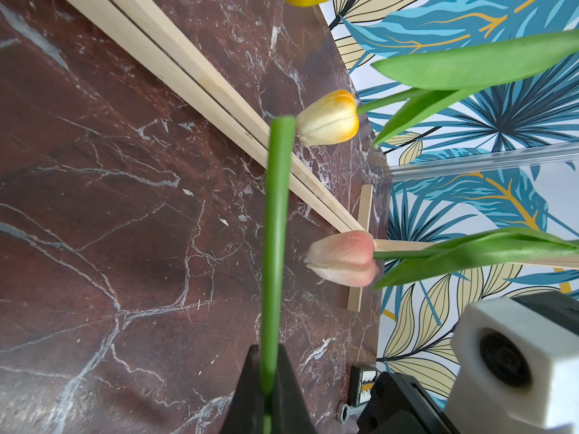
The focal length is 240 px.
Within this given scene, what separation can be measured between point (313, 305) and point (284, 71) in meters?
0.34

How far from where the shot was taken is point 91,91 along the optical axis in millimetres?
154

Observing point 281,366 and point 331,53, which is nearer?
point 281,366

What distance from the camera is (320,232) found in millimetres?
434

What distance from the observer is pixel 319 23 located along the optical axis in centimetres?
43.1

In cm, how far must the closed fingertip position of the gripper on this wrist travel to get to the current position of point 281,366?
1.9

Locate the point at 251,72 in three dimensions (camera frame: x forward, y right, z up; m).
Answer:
(0.288, -0.047, 0.162)

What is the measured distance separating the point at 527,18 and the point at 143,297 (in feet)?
2.29

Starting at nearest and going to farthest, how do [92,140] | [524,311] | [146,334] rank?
[524,311]
[92,140]
[146,334]

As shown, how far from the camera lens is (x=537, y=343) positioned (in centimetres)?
9.8

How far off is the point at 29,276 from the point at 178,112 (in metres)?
0.15

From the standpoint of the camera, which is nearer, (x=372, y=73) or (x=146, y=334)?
(x=146, y=334)

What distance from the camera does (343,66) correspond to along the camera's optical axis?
52.1cm

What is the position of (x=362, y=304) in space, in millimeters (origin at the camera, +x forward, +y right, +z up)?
(608, 173, -198)

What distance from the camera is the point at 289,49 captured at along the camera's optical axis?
35.6 centimetres

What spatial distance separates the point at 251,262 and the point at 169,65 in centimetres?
19.8

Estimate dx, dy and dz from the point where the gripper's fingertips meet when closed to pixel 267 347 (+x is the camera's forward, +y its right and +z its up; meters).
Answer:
(-0.025, 0.003, 0.015)

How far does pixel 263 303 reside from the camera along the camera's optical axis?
0.07 metres

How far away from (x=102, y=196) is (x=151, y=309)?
91mm

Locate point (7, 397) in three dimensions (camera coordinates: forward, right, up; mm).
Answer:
(120, -157, -95)

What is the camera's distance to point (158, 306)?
192mm

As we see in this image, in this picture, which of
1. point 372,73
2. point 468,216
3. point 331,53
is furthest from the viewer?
point 468,216

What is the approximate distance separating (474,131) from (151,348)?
84.9 centimetres

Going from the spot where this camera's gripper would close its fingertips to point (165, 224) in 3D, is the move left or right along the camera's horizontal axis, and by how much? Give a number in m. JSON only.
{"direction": "left", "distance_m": 0.097}

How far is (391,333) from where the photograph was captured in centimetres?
75.3

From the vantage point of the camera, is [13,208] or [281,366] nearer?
[281,366]

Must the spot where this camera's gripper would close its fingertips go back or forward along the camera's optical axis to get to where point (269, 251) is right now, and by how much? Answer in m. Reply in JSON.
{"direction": "back", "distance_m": 0.034}
